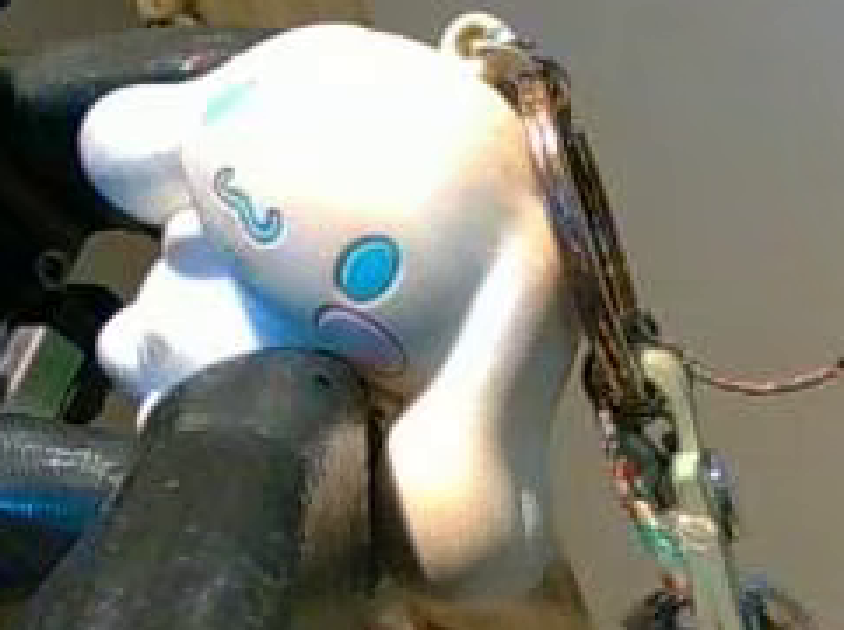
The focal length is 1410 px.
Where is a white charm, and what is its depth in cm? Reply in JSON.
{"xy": [337, 183], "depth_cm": 11.0}
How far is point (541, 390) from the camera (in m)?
0.115
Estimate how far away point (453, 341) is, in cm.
11.2
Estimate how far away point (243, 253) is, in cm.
11.2
